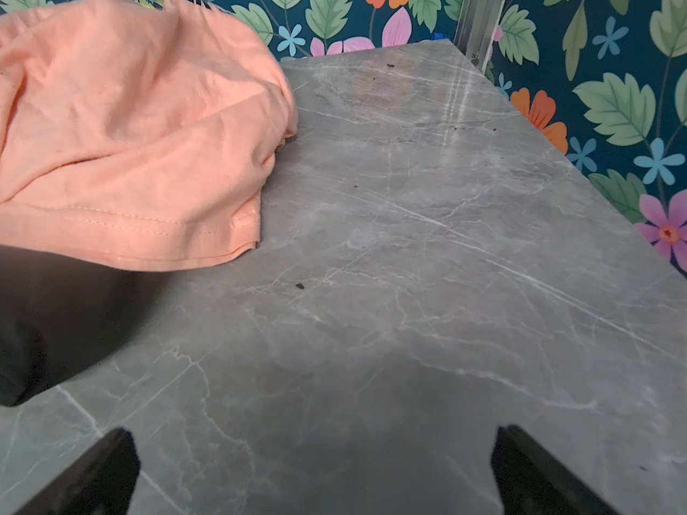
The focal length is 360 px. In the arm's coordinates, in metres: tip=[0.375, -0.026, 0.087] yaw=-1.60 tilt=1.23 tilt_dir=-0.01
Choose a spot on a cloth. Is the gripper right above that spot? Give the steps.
Cloth: pixel (81, 129)
Going straight down, the gripper lands at: (318, 502)
Gap right in the image ≈ -0.117 m
Gap up in the image ≈ 0.139 m
Image right, in the arm's axes = (cos(yaw), sin(yaw)) = (cos(-1.60), sin(-1.60)) = (-0.029, -1.000)
Image up, in the arm's axes = (-sin(yaw), cos(yaw)) = (1.000, -0.029)
Move = gap right × image right + gap up × image up = -0.117 × (-0.029, -1.000) + 0.139 × (1.000, -0.029) = (0.142, 0.113) m
New position = tip + move = (0.375, -0.026) + (0.142, 0.113) = (0.517, 0.087) m
Length of the move = √(0.142² + 0.113²) = 0.181 m
Lined up (within 0.02 m)? 0.181 ≥ 0.02, so no
